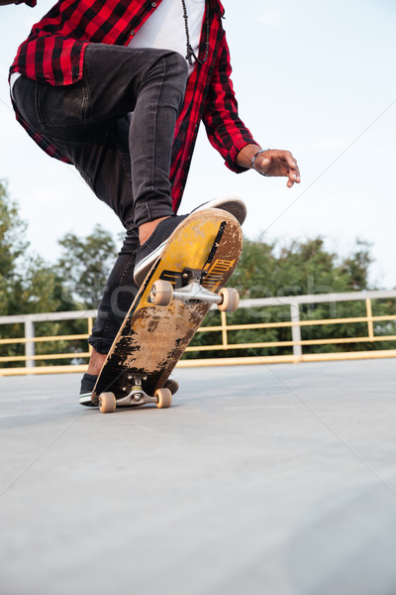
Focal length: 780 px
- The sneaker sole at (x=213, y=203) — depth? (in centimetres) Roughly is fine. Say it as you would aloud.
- One hundred eighty centimetres
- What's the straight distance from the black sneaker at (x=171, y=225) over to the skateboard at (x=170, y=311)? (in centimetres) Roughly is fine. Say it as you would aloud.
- Thirty-one centimetres
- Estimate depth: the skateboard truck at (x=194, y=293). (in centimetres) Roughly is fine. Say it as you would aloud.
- One hundred seventy-eight centimetres
